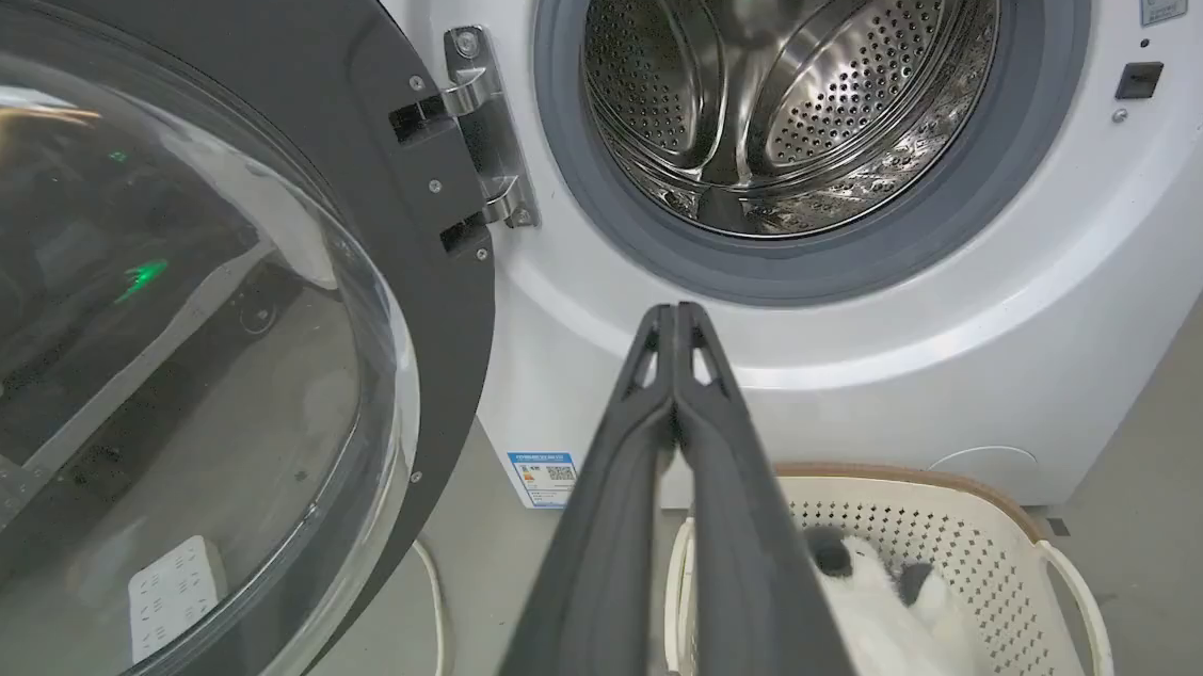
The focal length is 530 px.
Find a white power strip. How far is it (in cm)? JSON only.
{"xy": [178, 589], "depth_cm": 28.6}
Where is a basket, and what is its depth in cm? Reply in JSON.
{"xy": [936, 519], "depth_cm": 50.7}
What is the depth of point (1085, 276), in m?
0.389
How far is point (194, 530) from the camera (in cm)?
29.2
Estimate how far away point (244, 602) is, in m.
0.289
